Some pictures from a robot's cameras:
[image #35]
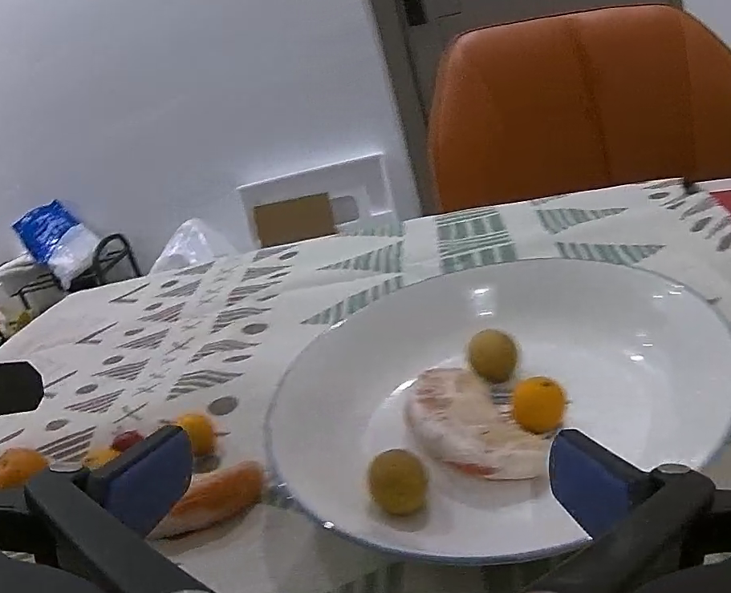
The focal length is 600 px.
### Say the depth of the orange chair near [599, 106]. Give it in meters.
0.733 meters

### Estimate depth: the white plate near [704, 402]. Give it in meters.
0.205 meters

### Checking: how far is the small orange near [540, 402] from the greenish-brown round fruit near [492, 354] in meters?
0.046 meters

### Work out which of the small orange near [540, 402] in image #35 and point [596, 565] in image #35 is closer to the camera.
point [596, 565] in image #35

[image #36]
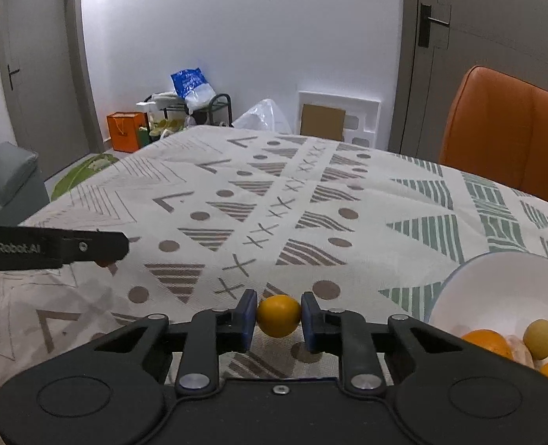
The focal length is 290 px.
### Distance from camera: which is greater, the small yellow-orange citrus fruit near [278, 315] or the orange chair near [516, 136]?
the orange chair

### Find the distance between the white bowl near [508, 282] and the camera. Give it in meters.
0.151 meters

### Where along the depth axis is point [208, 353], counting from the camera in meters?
0.068 meters

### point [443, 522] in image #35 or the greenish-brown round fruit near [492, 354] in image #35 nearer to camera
point [443, 522] in image #35

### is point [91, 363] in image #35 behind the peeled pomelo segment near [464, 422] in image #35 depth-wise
yes

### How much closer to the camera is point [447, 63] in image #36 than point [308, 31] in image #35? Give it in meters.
0.488 meters

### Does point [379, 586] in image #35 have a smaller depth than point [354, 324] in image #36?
no

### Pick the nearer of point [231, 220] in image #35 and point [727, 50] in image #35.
point [727, 50] in image #35

